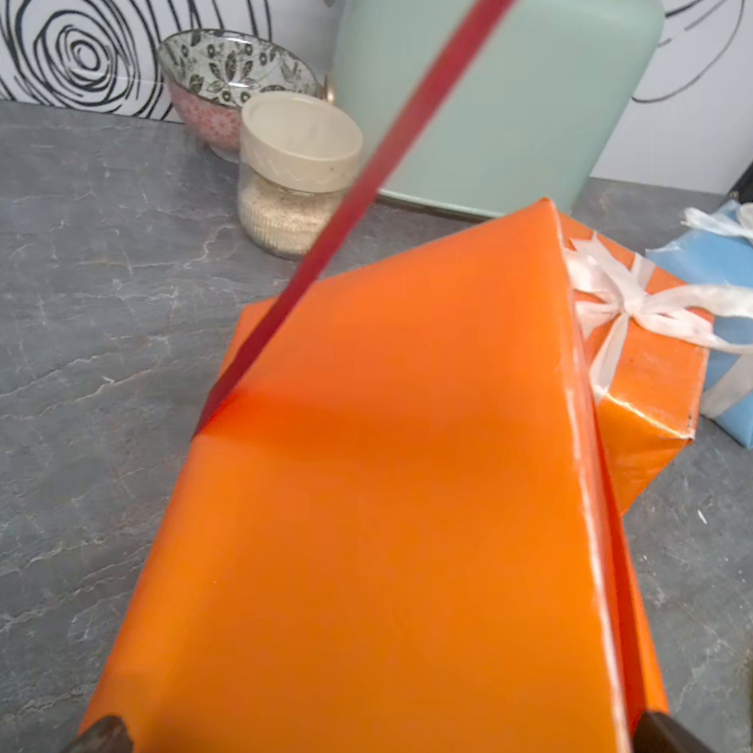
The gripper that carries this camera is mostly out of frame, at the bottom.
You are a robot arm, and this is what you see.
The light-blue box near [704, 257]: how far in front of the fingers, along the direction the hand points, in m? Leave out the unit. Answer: 0.308
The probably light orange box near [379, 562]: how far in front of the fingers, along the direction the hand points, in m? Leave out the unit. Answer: 0.019
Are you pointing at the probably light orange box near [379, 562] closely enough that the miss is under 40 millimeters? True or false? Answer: True
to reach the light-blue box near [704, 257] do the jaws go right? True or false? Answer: True
